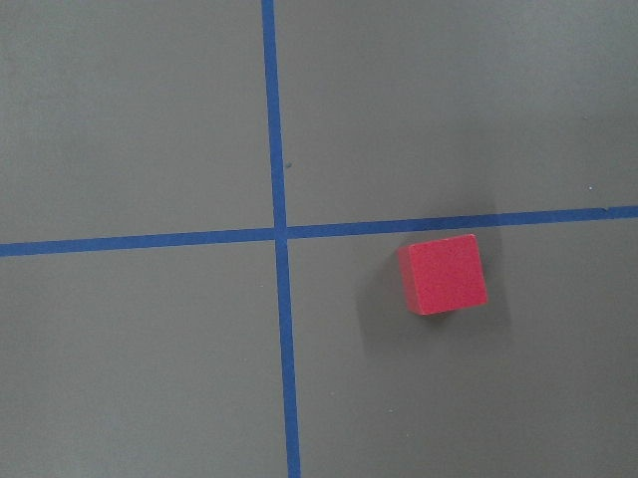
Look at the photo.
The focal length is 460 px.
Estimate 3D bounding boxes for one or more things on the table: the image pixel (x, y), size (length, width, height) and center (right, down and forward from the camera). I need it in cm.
- red cube: [438, 276], [5.3, 5.0, 5.0], [9.0, 2.7, 35.3] cm

